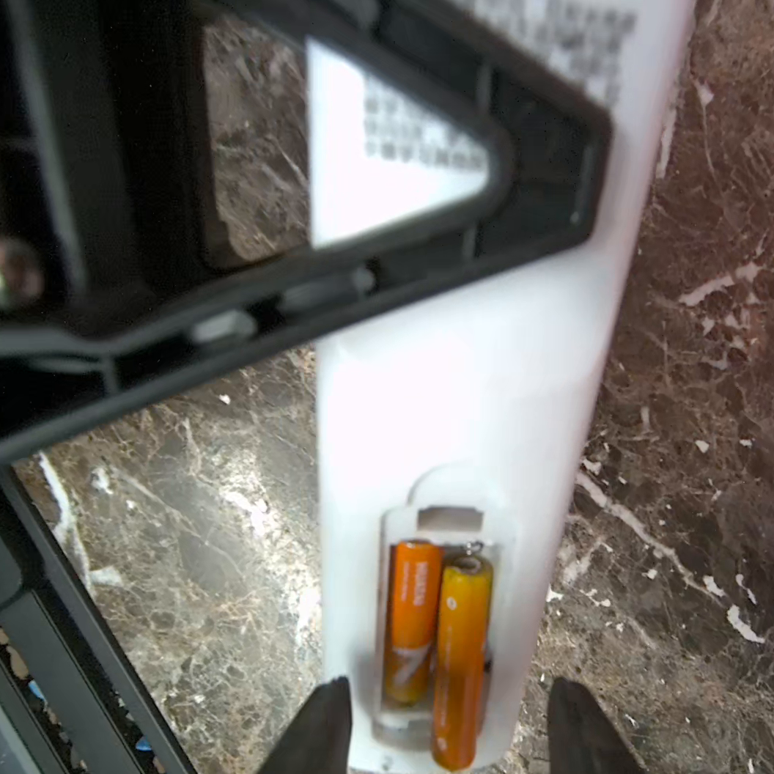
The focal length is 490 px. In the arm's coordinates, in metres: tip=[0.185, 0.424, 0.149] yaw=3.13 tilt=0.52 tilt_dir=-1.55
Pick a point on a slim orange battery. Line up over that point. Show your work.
Slim orange battery: at (462, 625)
Spot straight below the gripper: (440, 693)
Error right in the image ≈ 0.005 m
Error up in the image ≈ 0.014 m
Image right, in the arm's axes = (cos(yaw), sin(yaw)) = (cos(3.13), sin(3.13)) = (-1.000, 0.012)
Image up, in the arm's axes = (-sin(yaw), cos(yaw)) = (-0.012, -1.000)
Move = error right × image right + error up × image up = 0.005 × (-1.000, 0.012) + 0.014 × (-0.012, -1.000) = (-0.005, -0.014) m
New position = tip + move = (0.185, 0.424) + (-0.005, -0.014) = (0.180, 0.410) m
Distance to move = √((-0.005)² + (-0.014)²) = 0.015 m
Already lined up (within 0.02 m)? 0.015 < 0.02, so yes
